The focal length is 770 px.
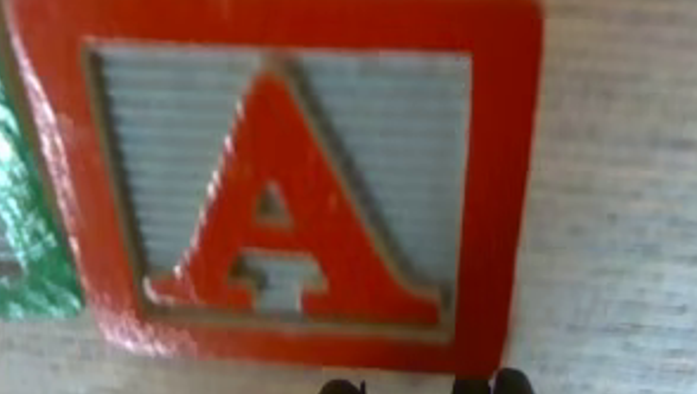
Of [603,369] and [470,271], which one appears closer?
[470,271]

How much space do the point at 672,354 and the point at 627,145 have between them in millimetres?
32

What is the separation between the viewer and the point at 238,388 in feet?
0.36

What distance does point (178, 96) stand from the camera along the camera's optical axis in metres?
0.04

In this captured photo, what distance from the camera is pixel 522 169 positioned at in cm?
4.5

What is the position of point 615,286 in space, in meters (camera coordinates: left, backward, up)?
(-0.031, -0.090, -0.010)

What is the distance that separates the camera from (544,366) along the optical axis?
100 mm

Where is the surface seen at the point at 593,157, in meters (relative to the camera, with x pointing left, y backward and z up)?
(-0.026, -0.080, 0.004)

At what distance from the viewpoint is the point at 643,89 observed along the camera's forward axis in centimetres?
7.4

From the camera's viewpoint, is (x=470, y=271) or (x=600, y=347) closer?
(x=470, y=271)

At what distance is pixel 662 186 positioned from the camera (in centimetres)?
8.1

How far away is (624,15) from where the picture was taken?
2.74 inches

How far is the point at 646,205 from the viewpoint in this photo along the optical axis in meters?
0.08

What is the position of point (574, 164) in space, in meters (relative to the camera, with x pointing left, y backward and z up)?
(-0.024, -0.081, 0.003)

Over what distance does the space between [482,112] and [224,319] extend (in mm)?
25

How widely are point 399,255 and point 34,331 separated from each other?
0.246 feet

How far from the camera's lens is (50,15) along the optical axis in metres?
0.04

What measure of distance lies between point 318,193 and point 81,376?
0.08 metres

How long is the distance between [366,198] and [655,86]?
0.04 meters

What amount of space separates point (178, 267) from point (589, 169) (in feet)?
0.15

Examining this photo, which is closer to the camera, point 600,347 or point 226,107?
point 226,107
